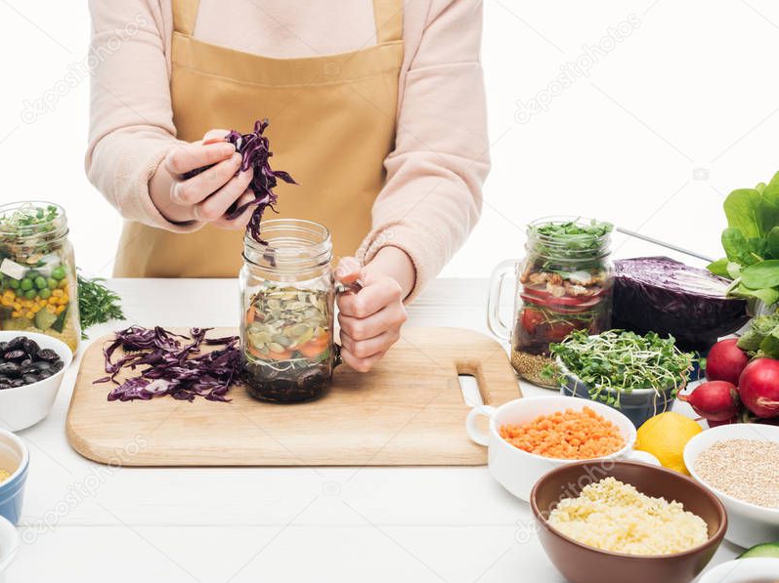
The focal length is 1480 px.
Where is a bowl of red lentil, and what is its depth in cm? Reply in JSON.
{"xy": [549, 437], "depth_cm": 106.0}
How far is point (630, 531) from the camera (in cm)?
95.4
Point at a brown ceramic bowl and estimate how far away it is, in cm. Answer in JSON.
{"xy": [621, 566], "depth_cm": 92.4}
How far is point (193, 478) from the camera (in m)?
1.094
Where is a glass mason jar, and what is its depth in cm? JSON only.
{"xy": [288, 311], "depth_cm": 115.4}
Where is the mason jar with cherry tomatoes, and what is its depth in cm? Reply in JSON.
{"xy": [556, 291], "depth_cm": 118.5}
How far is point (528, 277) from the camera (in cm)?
119.8
